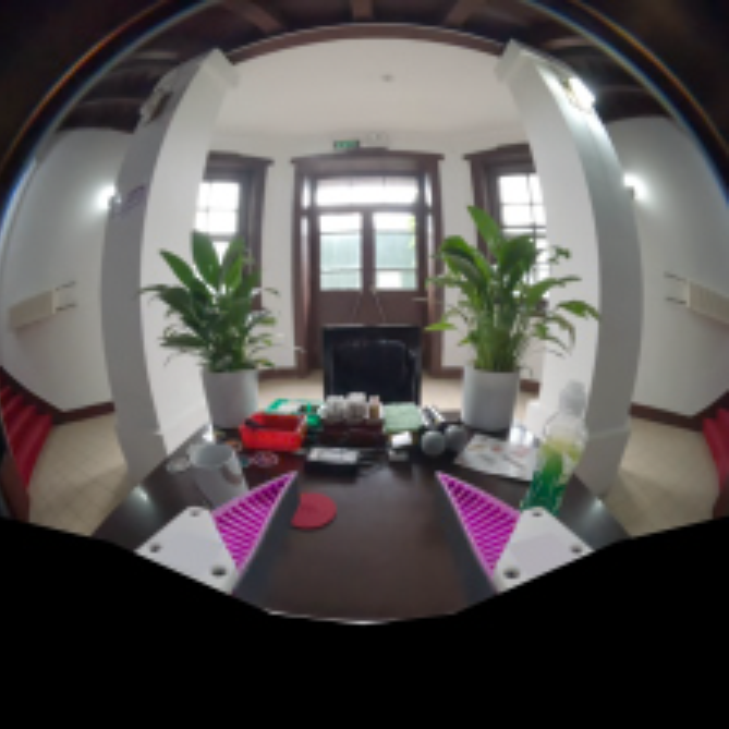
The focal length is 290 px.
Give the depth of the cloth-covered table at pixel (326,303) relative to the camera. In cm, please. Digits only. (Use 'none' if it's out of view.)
none
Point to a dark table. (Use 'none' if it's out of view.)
(374,563)
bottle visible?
yes
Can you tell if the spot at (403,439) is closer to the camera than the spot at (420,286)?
yes
